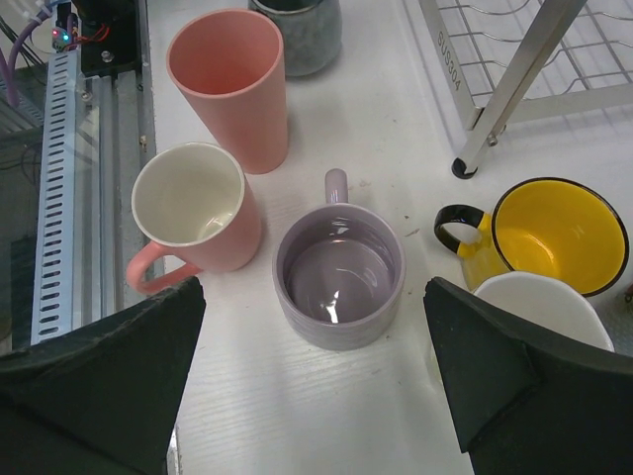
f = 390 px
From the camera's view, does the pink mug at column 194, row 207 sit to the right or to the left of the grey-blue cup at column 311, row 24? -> left
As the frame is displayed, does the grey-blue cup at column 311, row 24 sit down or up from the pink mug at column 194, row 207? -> up
